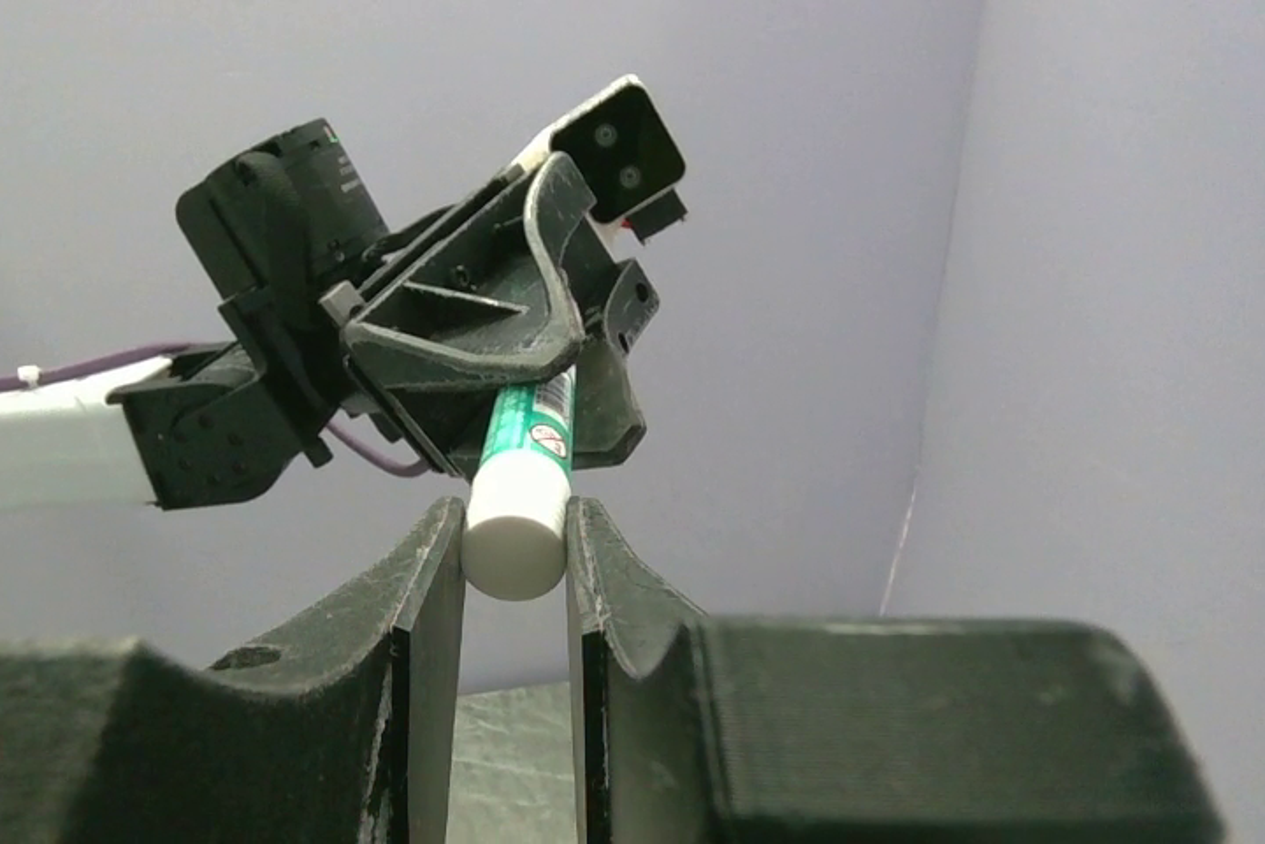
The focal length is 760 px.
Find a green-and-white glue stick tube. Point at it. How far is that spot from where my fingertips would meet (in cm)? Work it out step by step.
Where the fingertips would meet: at (521, 514), depth ≈ 14.9 cm
Green-and-white glue stick tube: at (513, 552), depth ≈ 13.4 cm
Forward = object depth − fingertip depth = 13.4 − 14.9 = -1.5 cm
Right of the fingertips ≈ -0.1 cm
Down from the fingertips ≈ 0.5 cm
Distance = √(forward² + right² + down²) = √((-1.5)² + (-0.1)² + 0.5²) = 1.6 cm
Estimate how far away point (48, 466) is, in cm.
33.3
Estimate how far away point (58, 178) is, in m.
0.625
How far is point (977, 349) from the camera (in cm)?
72.2
